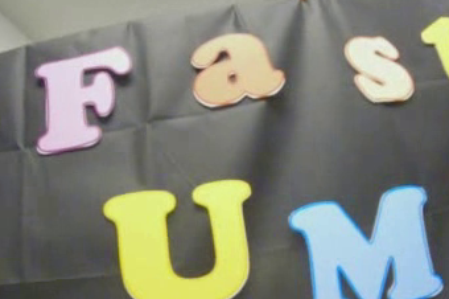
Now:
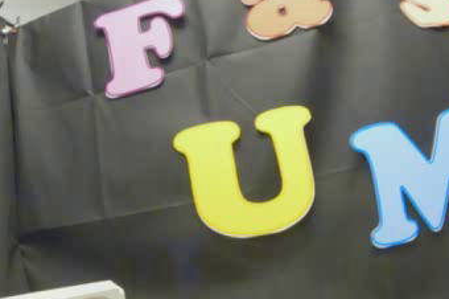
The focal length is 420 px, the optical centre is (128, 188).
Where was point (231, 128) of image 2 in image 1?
[166, 199]
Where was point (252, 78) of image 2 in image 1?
[194, 147]
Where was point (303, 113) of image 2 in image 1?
[243, 188]
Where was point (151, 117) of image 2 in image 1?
[83, 178]
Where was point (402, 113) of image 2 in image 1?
[345, 191]
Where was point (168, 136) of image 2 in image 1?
[99, 201]
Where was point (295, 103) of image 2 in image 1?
[235, 177]
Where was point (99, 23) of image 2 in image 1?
[41, 72]
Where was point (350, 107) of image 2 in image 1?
[292, 183]
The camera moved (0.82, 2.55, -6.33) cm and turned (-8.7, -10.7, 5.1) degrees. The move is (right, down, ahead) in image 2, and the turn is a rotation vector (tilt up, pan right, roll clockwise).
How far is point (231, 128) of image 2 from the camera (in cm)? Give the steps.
In image 1: (166, 199)
Lens distortion: too large to triangulate
Depth by eye: about 103.1 cm
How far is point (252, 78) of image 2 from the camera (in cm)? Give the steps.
In image 1: (194, 147)
Lens distortion: too large to triangulate
Depth by eye: about 102.7 cm
